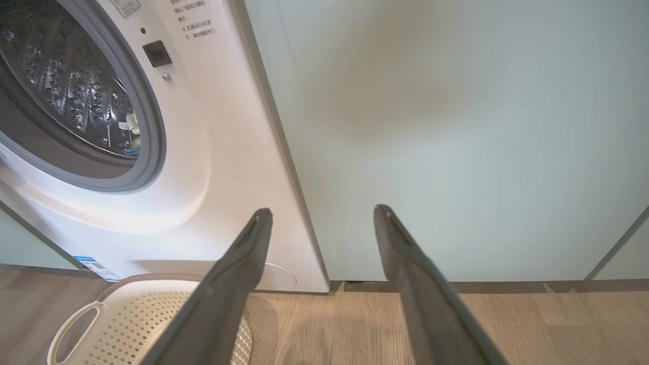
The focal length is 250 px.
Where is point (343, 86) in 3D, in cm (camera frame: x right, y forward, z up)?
(1.8, 23.1, 8.7)

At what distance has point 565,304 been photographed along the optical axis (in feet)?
1.382

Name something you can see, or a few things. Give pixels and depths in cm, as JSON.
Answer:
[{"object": "mint-green cabinet panel", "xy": [456, 126], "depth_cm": 24.1}]

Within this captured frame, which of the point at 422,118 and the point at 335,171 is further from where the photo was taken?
the point at 335,171

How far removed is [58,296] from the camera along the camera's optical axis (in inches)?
26.35

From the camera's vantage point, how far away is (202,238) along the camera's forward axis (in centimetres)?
42.2

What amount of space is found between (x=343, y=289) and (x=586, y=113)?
0.471m

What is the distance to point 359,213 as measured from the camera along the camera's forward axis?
33.6cm

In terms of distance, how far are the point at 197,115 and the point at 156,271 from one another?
439mm

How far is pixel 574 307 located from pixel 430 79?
19.99 inches

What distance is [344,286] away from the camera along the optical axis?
1.743 feet

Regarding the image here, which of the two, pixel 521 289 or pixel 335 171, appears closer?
pixel 335 171

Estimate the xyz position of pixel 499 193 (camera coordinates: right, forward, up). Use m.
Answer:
(0.205, 0.285, -0.016)

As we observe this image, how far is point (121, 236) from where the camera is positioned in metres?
0.457

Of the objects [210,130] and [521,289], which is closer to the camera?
[210,130]

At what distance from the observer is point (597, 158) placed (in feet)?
0.794

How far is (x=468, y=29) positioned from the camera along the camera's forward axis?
19.0 cm

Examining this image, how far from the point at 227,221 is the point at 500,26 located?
0.389 metres
